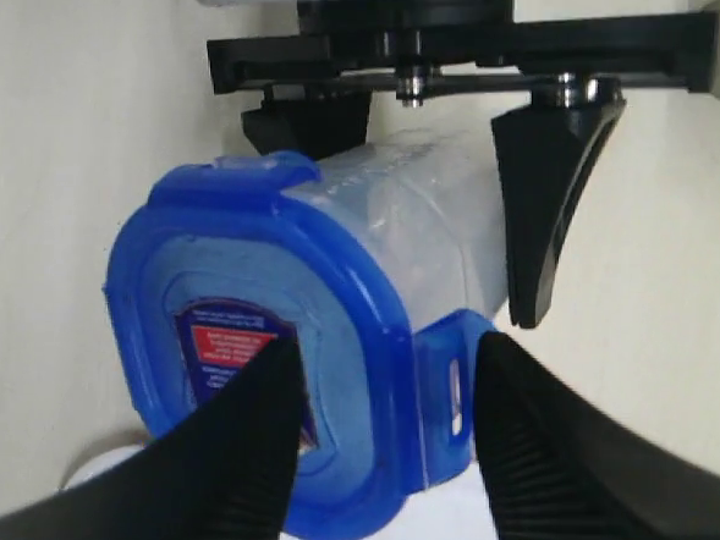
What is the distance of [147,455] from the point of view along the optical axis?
76 mm

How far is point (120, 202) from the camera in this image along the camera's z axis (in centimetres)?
26.5

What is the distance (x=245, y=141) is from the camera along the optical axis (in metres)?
0.27

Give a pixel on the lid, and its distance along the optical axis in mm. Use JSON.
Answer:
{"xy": [269, 281], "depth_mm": 118}

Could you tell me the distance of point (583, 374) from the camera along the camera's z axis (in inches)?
12.73

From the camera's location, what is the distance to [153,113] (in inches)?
10.44

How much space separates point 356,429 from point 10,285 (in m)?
0.20

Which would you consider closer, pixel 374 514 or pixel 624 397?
pixel 374 514

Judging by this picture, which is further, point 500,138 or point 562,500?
point 500,138

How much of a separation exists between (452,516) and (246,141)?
0.685 feet

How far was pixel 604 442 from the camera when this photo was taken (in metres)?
0.08

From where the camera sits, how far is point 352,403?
0.12 meters

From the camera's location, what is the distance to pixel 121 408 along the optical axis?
27.1 cm

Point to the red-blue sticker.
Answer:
[225,337]

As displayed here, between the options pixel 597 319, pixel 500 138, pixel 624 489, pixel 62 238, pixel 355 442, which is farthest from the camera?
pixel 597 319

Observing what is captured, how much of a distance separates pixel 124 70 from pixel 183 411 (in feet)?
0.58

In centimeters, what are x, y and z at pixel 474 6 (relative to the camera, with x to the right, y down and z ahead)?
(2.6, -5.9, 13.3)

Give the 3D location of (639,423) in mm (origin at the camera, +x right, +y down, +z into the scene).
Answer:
(152, 83, 333)

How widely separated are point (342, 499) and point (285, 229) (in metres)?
0.06
